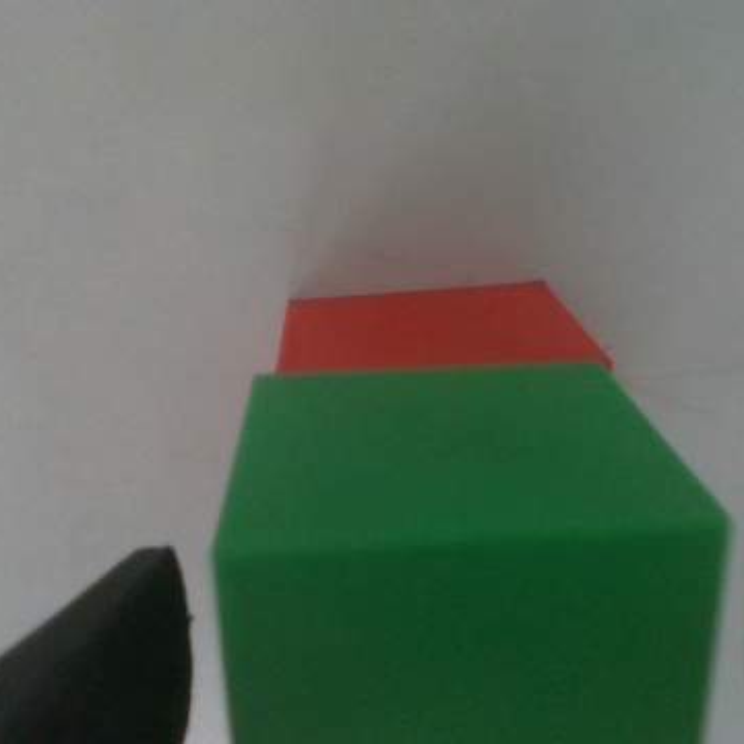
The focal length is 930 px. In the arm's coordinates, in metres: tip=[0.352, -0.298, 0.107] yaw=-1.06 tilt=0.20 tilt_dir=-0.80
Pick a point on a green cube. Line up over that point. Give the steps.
Green cube: at (468, 548)
Going straight down, the gripper lands at: (408, 436)
Gap right in the picture: about -0.008 m, after correcting for the viewing angle (in raw pixels, the point is right of the landing spot)
Gap up in the picture: about 0.027 m, after correcting for the viewing angle (in raw pixels, the point is below the landing spot)
Picture right, in the arm's axes = (cos(yaw), sin(yaw)) = (cos(-1.06), sin(-1.06)) = (0.489, -0.872)
Picture up, in the arm's axes = (-sin(yaw), cos(yaw)) = (0.872, 0.489)
Move = gap right * picture right + gap up * picture up = -0.008 * (0.489, -0.872) + 0.027 * (0.872, 0.489) = (0.020, 0.020) m
New position = tip + move = (0.352, -0.298) + (0.020, 0.020) = (0.372, -0.278) m
Distance to move = sqrt(0.020^2 + 0.020^2) = 0.028 m
Lined up before the move (within 0.02 m)? 0.028 >= 0.02, so no
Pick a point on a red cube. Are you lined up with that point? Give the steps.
Red cube: at (435, 327)
Going straight down, the gripper lands at: (408, 436)
Gap right in the picture: about 0.002 m
Gap up in the picture: about 0.026 m
Picture right, in the arm's axes = (cos(yaw), sin(yaw)) = (cos(-1.06), sin(-1.06)) = (0.489, -0.872)
Picture up, in the arm's axes = (-sin(yaw), cos(yaw)) = (0.872, 0.489)
Move = gap right * picture right + gap up * picture up = 0.002 * (0.489, -0.872) + 0.026 * (0.872, 0.489) = (0.024, 0.011) m
New position = tip + move = (0.352, -0.298) + (0.024, 0.011) = (0.376, -0.287) m
Distance to move = sqrt(0.024^2 + 0.011^2) = 0.026 m
Lined up (within 0.02 m)? 0.026 >= 0.02, so no
